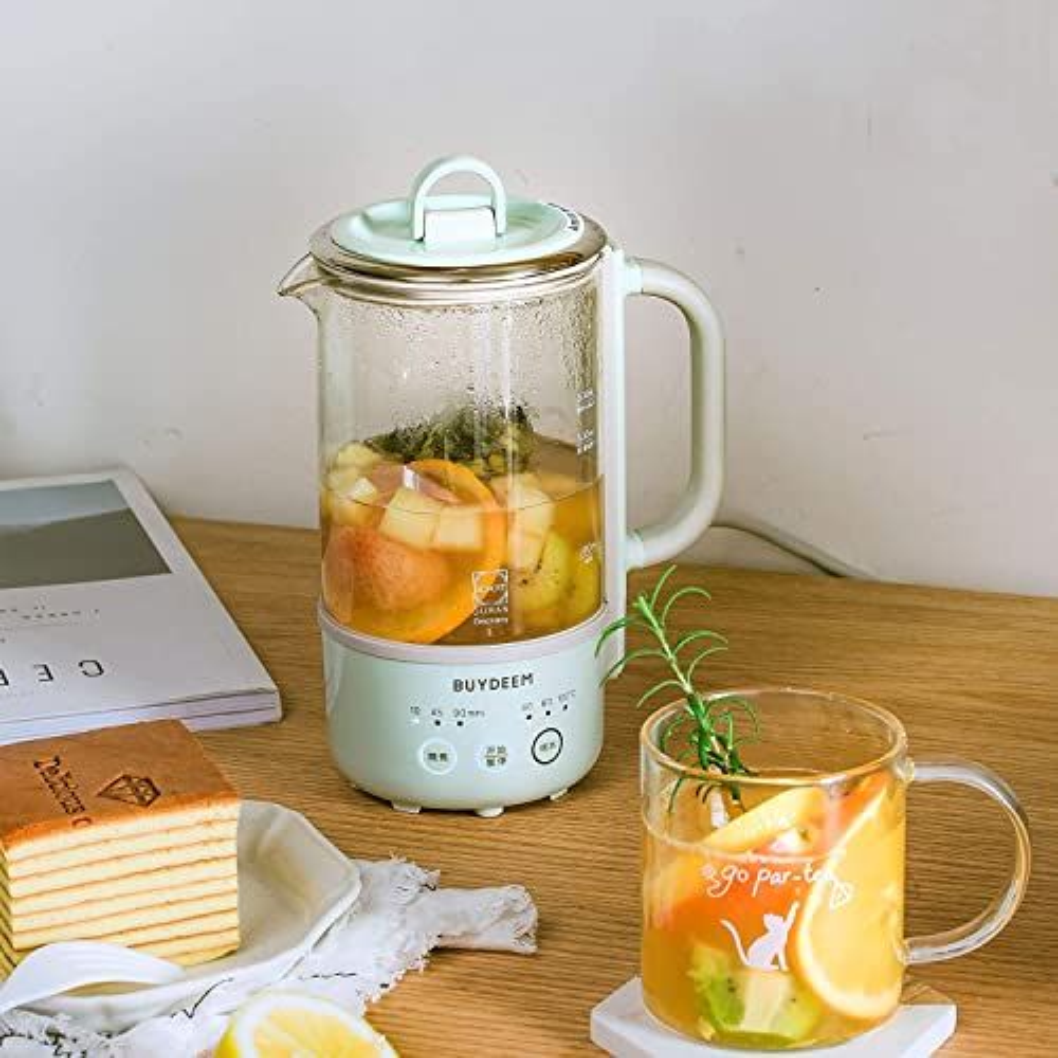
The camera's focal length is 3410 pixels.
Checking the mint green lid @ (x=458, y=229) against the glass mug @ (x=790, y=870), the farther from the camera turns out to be the mint green lid.
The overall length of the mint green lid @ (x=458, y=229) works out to four inches.
